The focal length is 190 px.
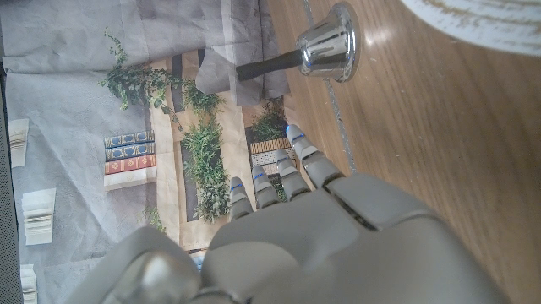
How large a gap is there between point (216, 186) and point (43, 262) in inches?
18.42

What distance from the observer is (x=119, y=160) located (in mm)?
527

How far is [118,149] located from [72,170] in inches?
5.41

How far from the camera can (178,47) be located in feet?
1.96

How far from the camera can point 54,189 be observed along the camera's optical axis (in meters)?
0.51

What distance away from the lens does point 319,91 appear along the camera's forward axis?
12.87 inches

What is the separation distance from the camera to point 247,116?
527 millimetres

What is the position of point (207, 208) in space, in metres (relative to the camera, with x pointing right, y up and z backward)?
(-0.159, -0.127, -0.510)

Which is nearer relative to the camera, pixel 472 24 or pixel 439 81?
pixel 472 24

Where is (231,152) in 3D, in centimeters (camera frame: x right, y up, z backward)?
(-9.7, 1.2, -51.9)

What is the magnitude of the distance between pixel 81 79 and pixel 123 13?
233 mm

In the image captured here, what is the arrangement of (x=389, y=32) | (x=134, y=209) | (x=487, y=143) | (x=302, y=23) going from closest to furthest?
(x=487, y=143) → (x=389, y=32) → (x=302, y=23) → (x=134, y=209)

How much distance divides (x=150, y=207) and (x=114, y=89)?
0.33m

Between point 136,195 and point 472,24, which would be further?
point 136,195

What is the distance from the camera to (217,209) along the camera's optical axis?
509 millimetres

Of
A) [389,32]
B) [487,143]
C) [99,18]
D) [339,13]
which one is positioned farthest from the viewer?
[99,18]

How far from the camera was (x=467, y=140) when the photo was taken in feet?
0.36

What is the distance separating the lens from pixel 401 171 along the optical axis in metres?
0.17

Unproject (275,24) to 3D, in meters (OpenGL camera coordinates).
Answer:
(0.027, 0.343, -0.530)

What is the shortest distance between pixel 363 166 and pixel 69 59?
87.5 centimetres

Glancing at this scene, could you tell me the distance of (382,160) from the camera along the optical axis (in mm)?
193

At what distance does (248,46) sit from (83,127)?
1.737ft
